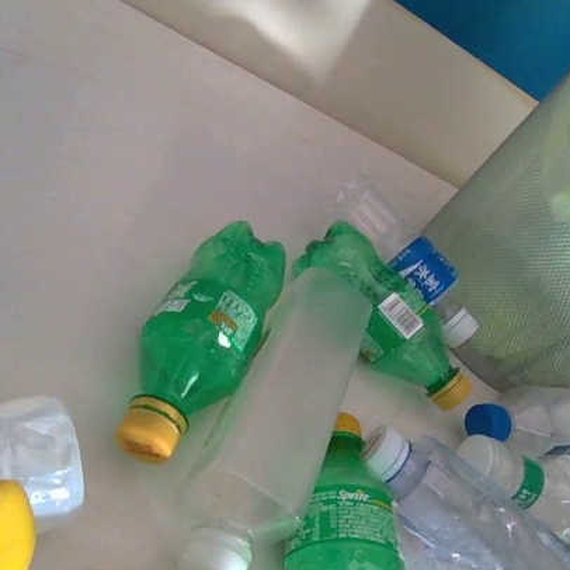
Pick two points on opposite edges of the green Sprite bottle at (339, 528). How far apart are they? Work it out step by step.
Physical span ~ 5.0 cm
Opposite edges: (297, 532), (395, 525)
Apparent span = sqrt((395 - 297)**2 + (532 - 525)**2) = 98 px
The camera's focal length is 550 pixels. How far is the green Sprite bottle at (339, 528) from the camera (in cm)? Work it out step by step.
Distance from the camera = focal length * physical span / apparent span = 550 * 5.0 / 98 = 28.1 cm
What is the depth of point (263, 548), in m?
0.296
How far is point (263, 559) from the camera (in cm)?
29.3
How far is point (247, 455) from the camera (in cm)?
26.5
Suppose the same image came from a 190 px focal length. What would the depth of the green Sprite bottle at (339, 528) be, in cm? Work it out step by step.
Distance from the camera = focal length * physical span / apparent span = 190 * 5.0 / 98 = 9.7 cm
